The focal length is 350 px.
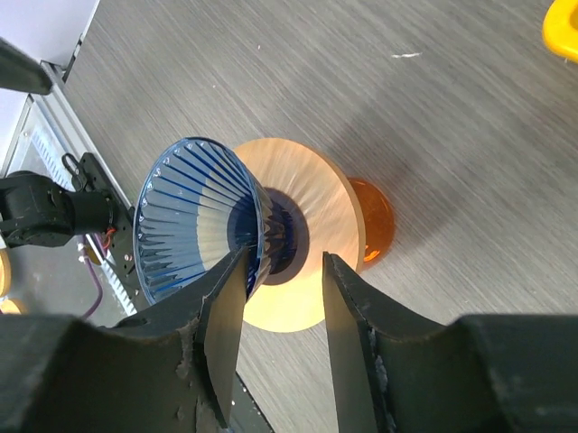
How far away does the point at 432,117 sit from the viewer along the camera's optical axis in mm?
294

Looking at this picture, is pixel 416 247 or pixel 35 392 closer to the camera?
pixel 35 392

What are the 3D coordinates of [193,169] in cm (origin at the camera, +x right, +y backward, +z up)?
(-5.1, -18.5, 2.5)

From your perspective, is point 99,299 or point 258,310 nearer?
point 258,310

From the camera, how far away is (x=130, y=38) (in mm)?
489

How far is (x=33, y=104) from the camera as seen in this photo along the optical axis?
2.073ft

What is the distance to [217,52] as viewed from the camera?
409 millimetres

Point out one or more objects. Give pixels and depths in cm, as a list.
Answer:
- stand (284, 257): 21.1 cm

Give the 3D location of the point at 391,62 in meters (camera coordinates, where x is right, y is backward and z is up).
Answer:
(0.089, -0.308, 0.135)

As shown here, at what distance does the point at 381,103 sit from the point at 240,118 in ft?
0.528

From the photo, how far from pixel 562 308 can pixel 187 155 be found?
0.282 m

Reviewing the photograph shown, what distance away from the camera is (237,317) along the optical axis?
11.9 cm

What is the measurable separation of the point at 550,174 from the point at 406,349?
0.910 ft

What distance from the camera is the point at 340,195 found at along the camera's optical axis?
0.624 ft

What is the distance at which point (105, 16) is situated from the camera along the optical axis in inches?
20.25

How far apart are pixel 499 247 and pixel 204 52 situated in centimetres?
37.4

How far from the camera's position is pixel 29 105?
643mm

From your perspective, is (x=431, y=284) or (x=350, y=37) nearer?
(x=431, y=284)
